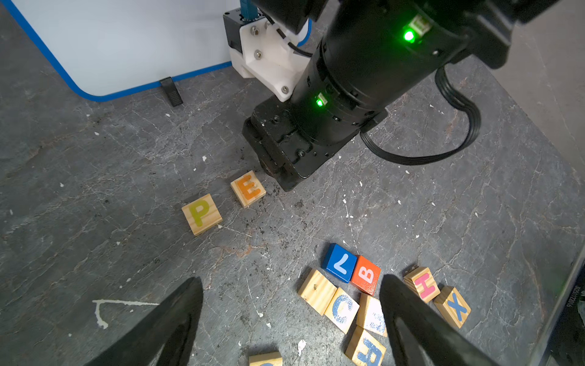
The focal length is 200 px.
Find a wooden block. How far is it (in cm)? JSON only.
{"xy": [202, 214], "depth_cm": 21.0}
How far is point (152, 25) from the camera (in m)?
0.206
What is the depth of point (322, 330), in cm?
21.4
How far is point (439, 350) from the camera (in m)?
0.060
